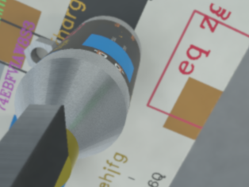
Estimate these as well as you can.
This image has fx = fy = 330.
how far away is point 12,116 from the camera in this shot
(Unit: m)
About 0.353 m.
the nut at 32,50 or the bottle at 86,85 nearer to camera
The bottle.
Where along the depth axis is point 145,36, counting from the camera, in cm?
About 30.1 cm.
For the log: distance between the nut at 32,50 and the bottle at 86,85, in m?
About 0.146 m.
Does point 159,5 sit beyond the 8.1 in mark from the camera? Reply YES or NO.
YES.
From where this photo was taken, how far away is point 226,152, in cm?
About 123.9 cm.
